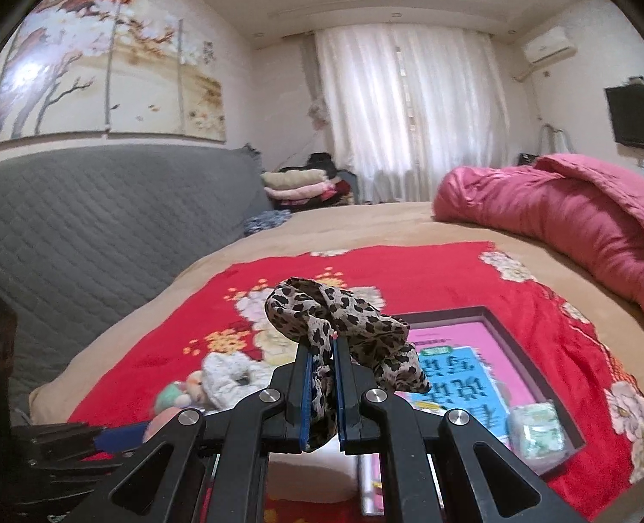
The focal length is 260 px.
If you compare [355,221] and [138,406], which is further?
[355,221]

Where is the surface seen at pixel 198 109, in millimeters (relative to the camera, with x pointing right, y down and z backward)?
(-852, -1060, -1461)

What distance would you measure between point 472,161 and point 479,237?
2.33 meters

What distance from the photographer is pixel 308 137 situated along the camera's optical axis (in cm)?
277.4

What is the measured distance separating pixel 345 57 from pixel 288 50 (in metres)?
0.72

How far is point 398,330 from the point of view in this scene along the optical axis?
5.05 inches

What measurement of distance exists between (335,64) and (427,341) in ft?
10.12

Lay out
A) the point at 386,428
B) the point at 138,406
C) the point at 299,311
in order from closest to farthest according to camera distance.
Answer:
the point at 386,428 < the point at 299,311 < the point at 138,406

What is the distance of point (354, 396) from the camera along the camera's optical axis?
3.08 inches

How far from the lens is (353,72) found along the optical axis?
7.832 ft

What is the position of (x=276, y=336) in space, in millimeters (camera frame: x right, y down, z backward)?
(-82, 133, -455)

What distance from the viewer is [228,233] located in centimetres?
136.7

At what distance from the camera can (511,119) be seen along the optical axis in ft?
7.42

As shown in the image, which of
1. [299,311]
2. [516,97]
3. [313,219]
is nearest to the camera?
[299,311]

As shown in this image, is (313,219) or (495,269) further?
(313,219)

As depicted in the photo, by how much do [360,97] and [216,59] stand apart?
1576mm

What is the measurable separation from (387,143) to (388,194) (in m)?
0.59

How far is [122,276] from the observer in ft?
2.16

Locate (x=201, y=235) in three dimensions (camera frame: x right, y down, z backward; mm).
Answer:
(-556, -125, -1132)

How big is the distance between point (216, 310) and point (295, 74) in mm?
3053

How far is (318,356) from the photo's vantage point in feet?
0.36

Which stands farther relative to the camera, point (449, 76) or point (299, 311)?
point (449, 76)

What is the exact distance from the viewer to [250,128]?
7.860 ft
